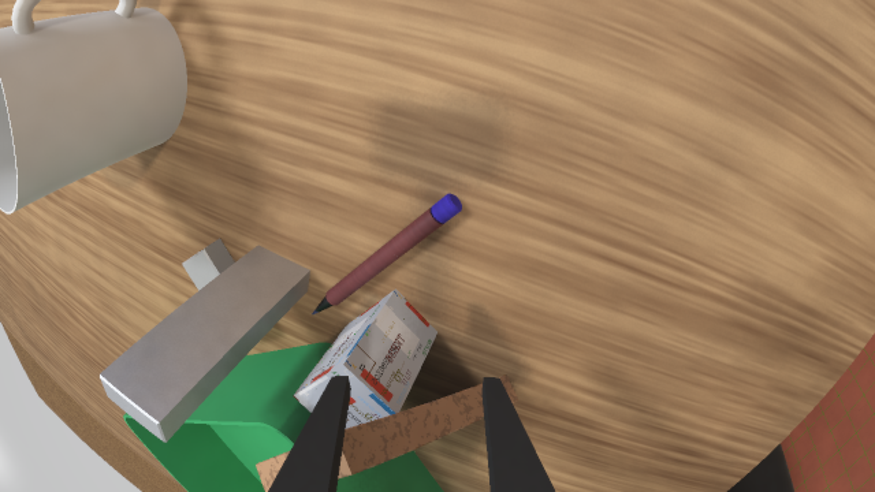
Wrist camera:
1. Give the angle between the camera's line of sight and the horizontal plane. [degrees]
59 degrees.
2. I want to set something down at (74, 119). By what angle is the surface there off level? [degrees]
90 degrees.
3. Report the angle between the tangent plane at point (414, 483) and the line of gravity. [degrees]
0 degrees.
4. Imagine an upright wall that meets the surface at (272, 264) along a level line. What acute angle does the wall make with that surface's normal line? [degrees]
90 degrees.
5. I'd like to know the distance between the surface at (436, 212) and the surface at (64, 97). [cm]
17.2 centimeters.
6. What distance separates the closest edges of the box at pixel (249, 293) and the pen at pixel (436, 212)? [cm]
1.0 centimeters.
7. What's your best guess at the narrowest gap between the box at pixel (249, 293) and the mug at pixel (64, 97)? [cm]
8.5 centimeters.
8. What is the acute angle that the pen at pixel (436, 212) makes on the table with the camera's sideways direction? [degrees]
43 degrees.
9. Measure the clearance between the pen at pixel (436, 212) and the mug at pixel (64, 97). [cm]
13.0 centimeters.
